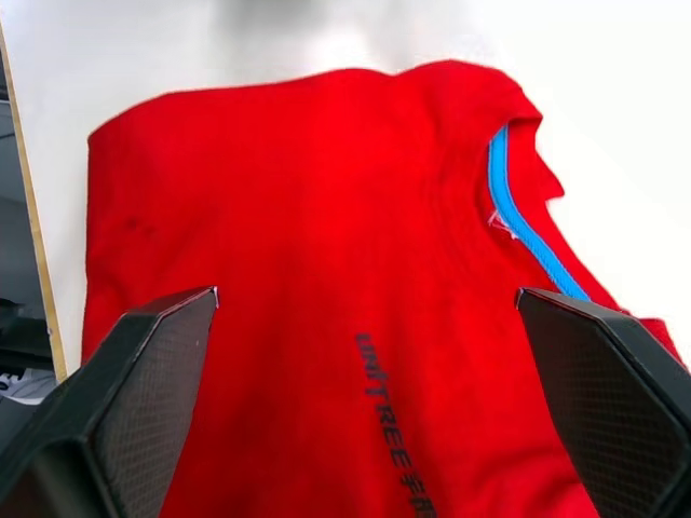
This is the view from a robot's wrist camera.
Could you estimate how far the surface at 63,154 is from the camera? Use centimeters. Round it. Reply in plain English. From the lens, the surface at 63,154 is about 21 cm away.
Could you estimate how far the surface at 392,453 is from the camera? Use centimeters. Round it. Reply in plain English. From the lens, the surface at 392,453 is about 14 cm away.
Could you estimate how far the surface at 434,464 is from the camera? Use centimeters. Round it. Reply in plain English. From the lens, the surface at 434,464 is about 14 cm away.
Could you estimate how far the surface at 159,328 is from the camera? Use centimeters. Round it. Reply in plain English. From the lens, the surface at 159,328 is about 7 cm away.
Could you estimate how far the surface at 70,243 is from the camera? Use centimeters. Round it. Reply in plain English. From the lens, the surface at 70,243 is about 19 cm away.
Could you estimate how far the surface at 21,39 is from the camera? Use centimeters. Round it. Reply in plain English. From the lens, the surface at 21,39 is about 25 cm away.
